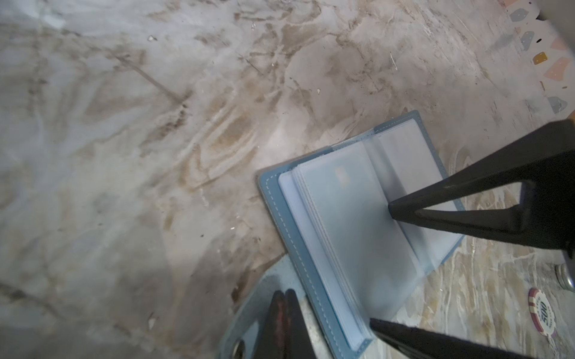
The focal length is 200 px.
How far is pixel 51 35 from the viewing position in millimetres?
88

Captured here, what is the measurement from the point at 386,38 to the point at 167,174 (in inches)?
9.21

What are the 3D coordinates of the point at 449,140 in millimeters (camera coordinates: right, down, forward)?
(169, -46, 207)

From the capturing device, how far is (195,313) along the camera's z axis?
8.6 cm

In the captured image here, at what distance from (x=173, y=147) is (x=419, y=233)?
0.162 metres

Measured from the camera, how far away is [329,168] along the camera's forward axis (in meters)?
0.122

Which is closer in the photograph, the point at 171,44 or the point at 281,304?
the point at 281,304

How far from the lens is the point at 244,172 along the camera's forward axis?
4.30 inches

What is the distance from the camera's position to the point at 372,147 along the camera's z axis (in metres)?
0.142

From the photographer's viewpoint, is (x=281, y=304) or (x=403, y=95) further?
(x=403, y=95)

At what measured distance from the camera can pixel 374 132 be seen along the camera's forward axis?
14.9 cm

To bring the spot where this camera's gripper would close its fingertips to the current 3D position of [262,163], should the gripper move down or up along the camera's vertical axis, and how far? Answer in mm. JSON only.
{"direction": "up", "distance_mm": 64}

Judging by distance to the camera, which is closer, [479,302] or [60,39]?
[60,39]

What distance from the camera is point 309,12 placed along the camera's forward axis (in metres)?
0.164

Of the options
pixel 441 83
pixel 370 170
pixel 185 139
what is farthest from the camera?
pixel 441 83

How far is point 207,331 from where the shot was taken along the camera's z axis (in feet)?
0.282

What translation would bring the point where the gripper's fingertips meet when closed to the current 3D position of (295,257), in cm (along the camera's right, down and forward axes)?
(0.7, -1.8, 1.0)

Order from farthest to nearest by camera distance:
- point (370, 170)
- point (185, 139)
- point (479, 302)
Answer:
point (479, 302) > point (370, 170) > point (185, 139)

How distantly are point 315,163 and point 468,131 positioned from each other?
0.737 feet

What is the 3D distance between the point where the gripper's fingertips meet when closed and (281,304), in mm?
12

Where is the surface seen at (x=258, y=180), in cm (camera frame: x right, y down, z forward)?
(-1.3, -0.4, 10.8)

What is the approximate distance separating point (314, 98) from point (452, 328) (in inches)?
7.19

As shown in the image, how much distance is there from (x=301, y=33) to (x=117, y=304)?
0.186 meters

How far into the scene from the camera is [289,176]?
0.112 m

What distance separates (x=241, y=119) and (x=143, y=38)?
6.1cm

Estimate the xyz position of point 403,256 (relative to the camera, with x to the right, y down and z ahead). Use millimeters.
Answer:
(78, 41, 131)

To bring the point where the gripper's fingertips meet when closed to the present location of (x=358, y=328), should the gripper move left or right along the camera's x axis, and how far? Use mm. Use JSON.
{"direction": "right", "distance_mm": 41}
